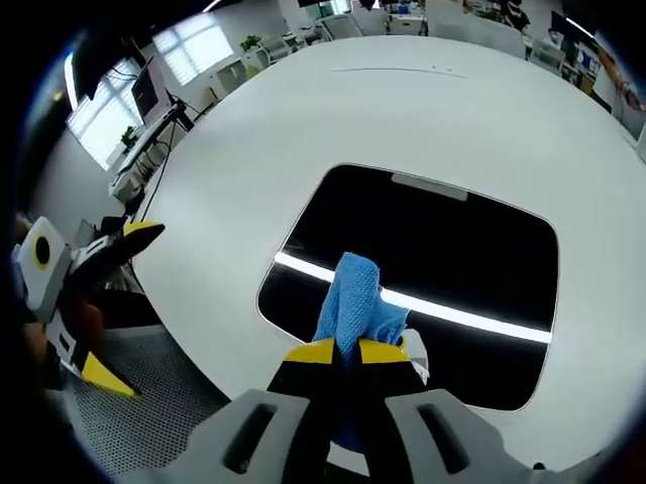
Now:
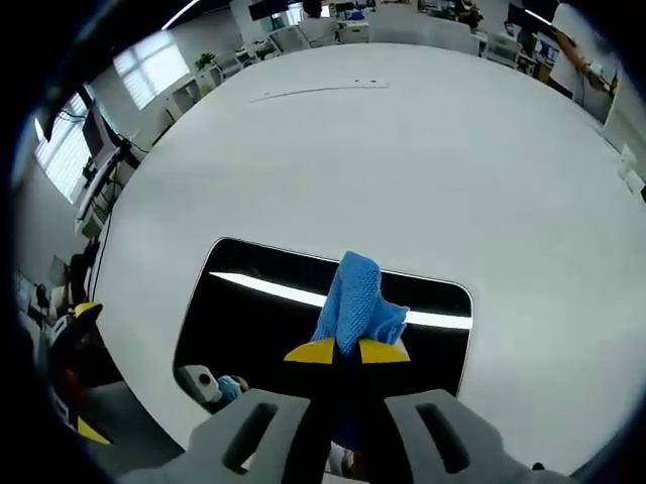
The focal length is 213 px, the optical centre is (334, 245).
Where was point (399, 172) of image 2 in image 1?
[489, 141]
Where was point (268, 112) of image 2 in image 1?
[355, 82]
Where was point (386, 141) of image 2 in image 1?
[473, 118]
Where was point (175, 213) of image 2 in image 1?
[265, 151]
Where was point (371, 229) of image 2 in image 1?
[479, 175]
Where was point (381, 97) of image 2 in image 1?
[458, 85]
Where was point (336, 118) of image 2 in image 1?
[426, 94]
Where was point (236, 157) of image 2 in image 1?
[334, 111]
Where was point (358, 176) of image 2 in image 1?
[460, 138]
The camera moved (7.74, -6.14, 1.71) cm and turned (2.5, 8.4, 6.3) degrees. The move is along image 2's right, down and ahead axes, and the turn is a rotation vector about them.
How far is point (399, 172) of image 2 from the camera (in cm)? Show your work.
In image 1: (489, 141)
Lens distortion: too large to triangulate
Depth: about 19.2 cm
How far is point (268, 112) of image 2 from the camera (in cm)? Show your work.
In image 1: (355, 82)
Lens distortion: too large to triangulate
Depth: about 32.3 cm
